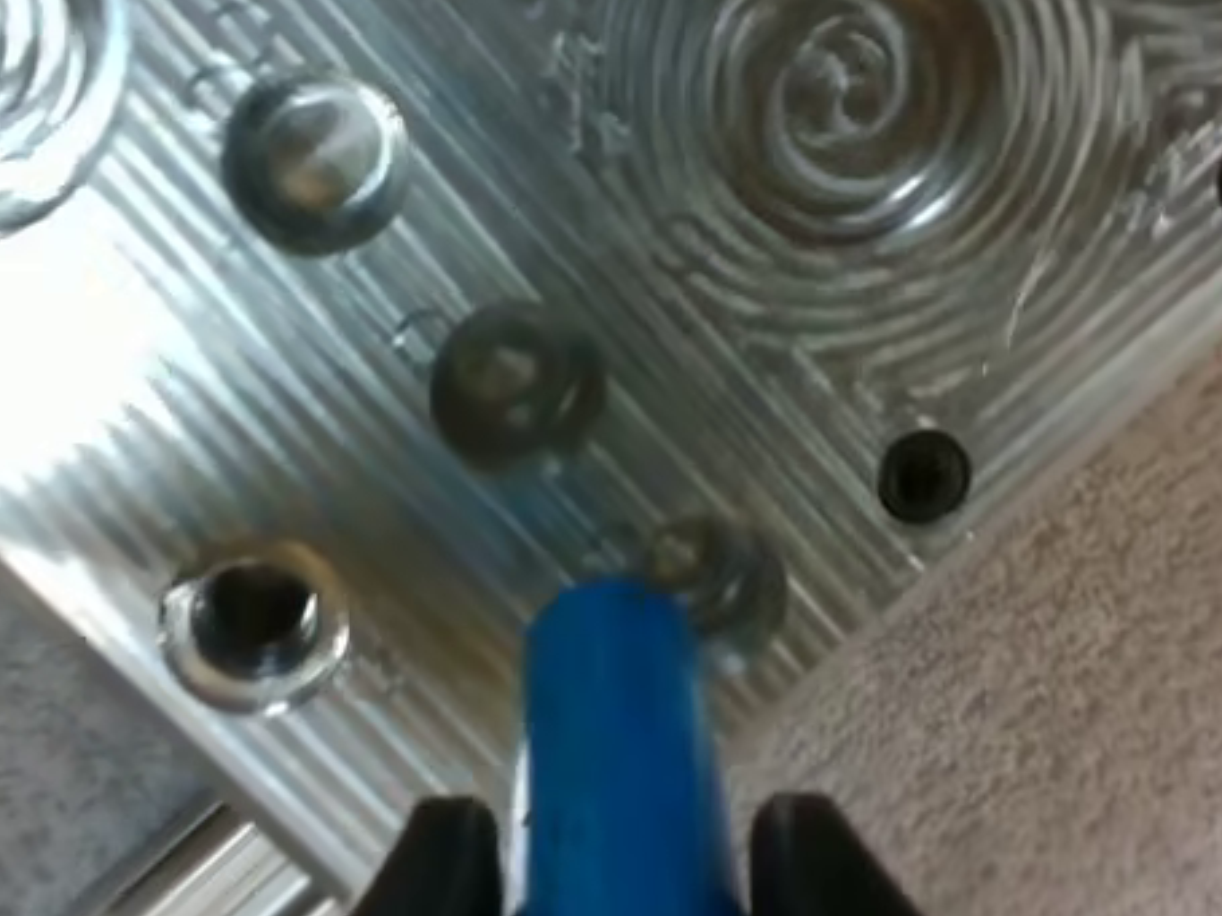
Q1. In centimetres, what is the displacement from the camera's optical center to the metal fixture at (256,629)? Use the axes x forward, y right, z up.
A1. 17.1, -2.9, -1.9

